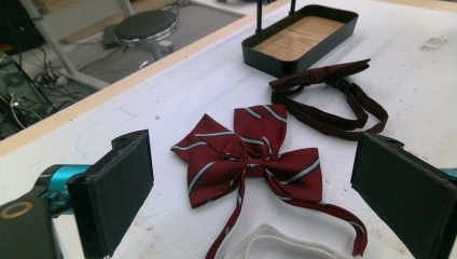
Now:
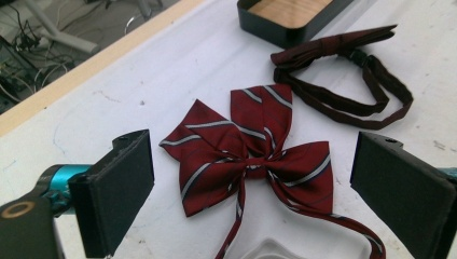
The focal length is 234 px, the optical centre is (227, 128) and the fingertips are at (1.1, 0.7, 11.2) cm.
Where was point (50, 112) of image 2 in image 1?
[75, 123]
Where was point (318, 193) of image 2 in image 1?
[309, 189]
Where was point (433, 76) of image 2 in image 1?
[406, 101]
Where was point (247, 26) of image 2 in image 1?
[249, 61]
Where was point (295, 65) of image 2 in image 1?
[289, 87]
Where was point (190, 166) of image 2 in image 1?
[196, 165]
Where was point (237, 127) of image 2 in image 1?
[239, 137]
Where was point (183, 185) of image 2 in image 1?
[190, 180]
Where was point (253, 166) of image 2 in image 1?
[252, 164]
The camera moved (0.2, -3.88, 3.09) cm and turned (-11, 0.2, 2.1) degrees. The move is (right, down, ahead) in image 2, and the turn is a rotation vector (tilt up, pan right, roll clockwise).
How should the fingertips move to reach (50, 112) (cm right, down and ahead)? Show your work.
Same point in image 1: (75, 123)
Lens distortion: small
With the camera's turn undone = (75, 123) rotated by (11, -0.2, -2.1) degrees = (70, 83)
Disparity in y = 83 − 112 = -29 px
Pixels from centre = 83 − 128 = -45 px
Depth = (focal length × move down − pixels from centre × move ahead) ÷ disparity = (234 × (-3.88) − (-45) × 3.09) ÷ (-29) = (-907.92 − (-139.05)) ÷ (-29) = -768.87 ÷ (-29) = 26.5 cm
Right of the camera ≈ -20.3 cm
Down from the camera ≈ -1.8 cm
Offset = (right, down, depth) − fingertips = (-20.3, -1.8, 26.5) − (1.1, 0.7, 11.2) = (-21.4, -2.5, 15.3) cm
Between the fingers? no
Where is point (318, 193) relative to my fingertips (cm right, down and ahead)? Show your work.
Same point in image 1: (309, 189)
Lens distortion: small
With the camera's turn undone = (309, 189) rotated by (11, -0.2, -2.1) degrees = (307, 140)
Disparity in y = 140 − 193 = -53 px
Pixels from centre = 140 − 128 = 12 px
Depth = (focal length × move down − pixels from centre × move ahead) ÷ disparity = (234 × (-3.88) − 12 × 3.09) ÷ (-53) = (-907.92 − 37.08) ÷ (-53) = -945 ÷ (-53) = 17.8 cm
Right of the camera = (x − centre x) × depth ÷ focal length = (318 − 227) × 17.8 ÷ 234 = 6.9 cm
Down from the camera = (y − centre y) × depth ÷ focal length = (193 − 128) × 17.8 ÷ 234 = 4.9 cm
Offset = (right, down, depth) − fingertips = (6.9, 4.9, 17.8) − (1.1, 0.7, 11.2) = (5.8, 4.2, 6.6) cm
Between the fingers? no
